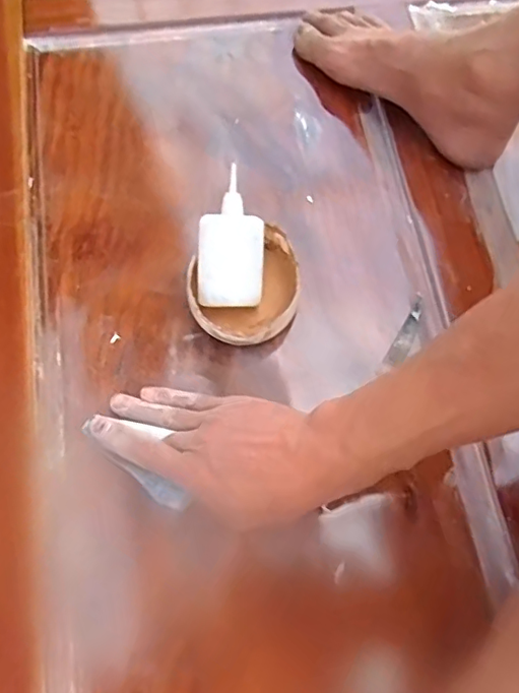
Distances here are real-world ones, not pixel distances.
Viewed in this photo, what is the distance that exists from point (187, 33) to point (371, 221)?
29.8cm

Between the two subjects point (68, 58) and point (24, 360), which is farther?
point (68, 58)

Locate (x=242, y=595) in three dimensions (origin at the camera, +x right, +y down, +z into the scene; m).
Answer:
(-0.012, 0.180, 0.422)

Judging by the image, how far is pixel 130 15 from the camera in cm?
64.6

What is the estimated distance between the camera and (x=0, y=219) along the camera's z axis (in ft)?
1.751

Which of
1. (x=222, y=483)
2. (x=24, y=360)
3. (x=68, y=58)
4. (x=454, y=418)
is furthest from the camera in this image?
(x=68, y=58)

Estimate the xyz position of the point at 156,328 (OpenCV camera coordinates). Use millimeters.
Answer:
(-86, -15, 495)

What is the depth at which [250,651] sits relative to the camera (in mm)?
409

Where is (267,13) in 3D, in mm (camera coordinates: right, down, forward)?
(9, -365, 658)

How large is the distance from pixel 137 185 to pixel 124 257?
80mm

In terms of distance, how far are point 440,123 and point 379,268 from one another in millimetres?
153

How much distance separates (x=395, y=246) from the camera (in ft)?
1.766

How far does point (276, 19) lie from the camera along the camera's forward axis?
2.160ft

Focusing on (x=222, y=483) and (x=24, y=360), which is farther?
(x=24, y=360)

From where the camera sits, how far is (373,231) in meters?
0.543

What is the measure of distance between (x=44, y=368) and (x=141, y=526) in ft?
0.504

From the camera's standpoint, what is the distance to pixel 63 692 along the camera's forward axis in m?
0.391

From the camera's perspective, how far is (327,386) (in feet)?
1.586

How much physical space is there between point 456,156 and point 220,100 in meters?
0.239

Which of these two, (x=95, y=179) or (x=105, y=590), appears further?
(x=95, y=179)

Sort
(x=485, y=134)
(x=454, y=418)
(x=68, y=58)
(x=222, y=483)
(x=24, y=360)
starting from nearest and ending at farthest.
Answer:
(x=454, y=418) → (x=222, y=483) → (x=24, y=360) → (x=485, y=134) → (x=68, y=58)

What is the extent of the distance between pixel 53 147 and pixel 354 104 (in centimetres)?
30.3

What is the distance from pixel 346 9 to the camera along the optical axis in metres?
0.673
